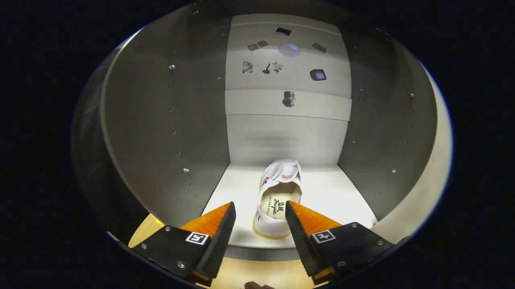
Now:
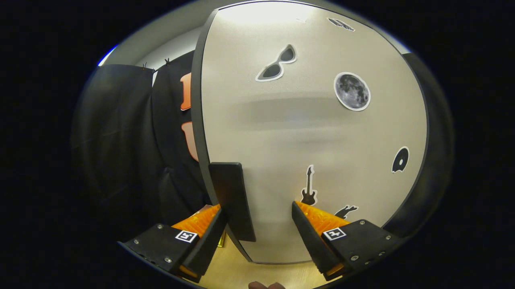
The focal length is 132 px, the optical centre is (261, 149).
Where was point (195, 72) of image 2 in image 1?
moved
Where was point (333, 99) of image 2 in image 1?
moved
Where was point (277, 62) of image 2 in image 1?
moved
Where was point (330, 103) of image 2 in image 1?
moved
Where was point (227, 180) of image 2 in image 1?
moved
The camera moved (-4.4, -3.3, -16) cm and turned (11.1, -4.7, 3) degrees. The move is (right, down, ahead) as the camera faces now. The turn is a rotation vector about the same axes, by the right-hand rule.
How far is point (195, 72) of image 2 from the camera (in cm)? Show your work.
Same point in image 1: it moved, so can't triangulate
Estimated depth ≈ 10.2 cm
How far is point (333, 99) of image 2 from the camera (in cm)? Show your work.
Same point in image 1: it moved, so can't triangulate
Estimated depth ≈ 9.8 cm
